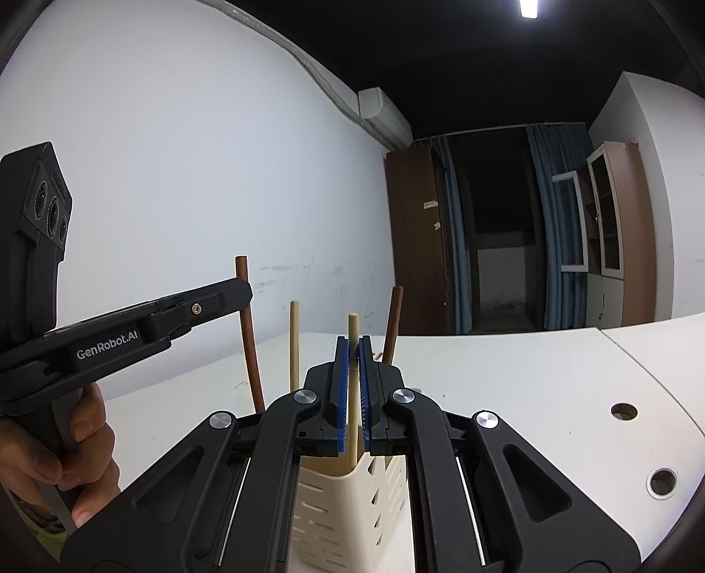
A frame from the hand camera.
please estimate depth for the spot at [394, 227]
About 225.3 cm.
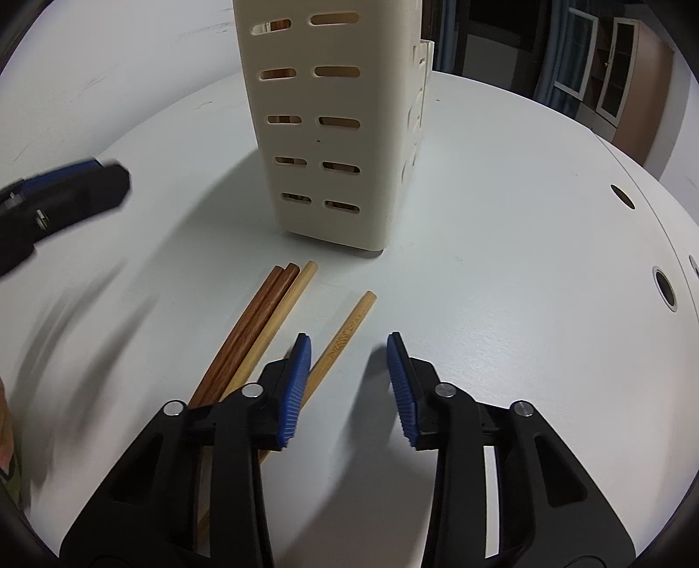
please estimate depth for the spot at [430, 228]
About 16.6 cm.
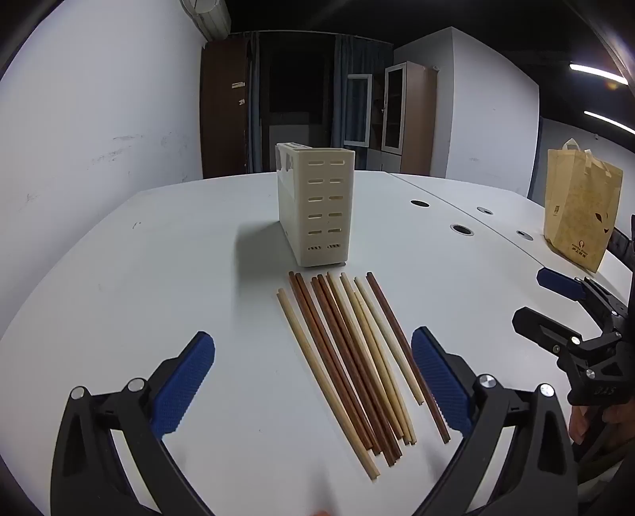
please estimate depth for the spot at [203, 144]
About 192.9 cm.
